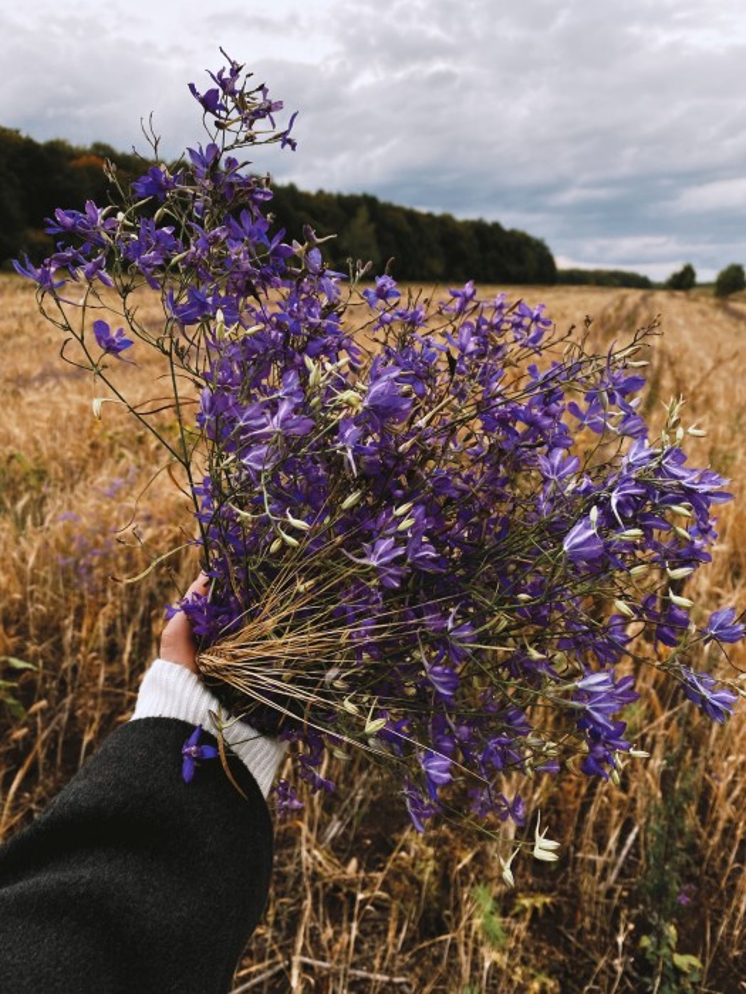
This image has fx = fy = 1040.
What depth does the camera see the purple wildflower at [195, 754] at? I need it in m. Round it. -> Approximately 0.55 m.
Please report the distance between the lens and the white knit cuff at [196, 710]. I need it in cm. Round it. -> 56 cm or so.
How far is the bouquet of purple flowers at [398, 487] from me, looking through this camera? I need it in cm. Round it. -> It's roughly 57 cm from the lens.
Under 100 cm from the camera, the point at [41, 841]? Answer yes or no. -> yes
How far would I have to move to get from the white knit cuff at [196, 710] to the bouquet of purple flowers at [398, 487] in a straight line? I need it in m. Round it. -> ~0.16 m
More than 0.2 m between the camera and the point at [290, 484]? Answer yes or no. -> yes
